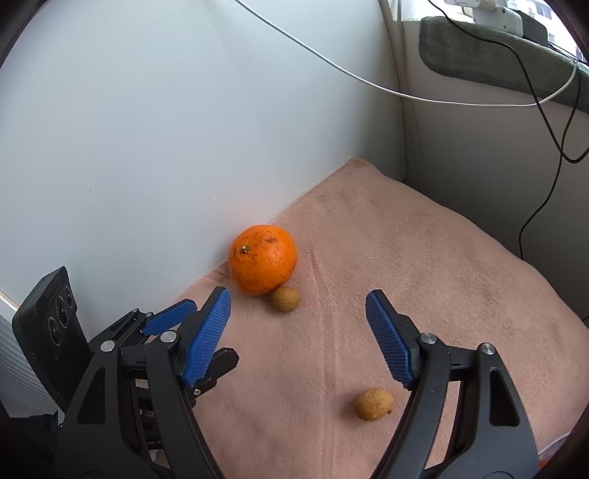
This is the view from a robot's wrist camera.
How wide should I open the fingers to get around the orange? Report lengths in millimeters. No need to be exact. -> 70 mm
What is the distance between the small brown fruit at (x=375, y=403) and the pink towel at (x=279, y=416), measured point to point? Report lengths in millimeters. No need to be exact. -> 85 mm
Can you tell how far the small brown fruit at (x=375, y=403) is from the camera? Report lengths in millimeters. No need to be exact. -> 120 mm
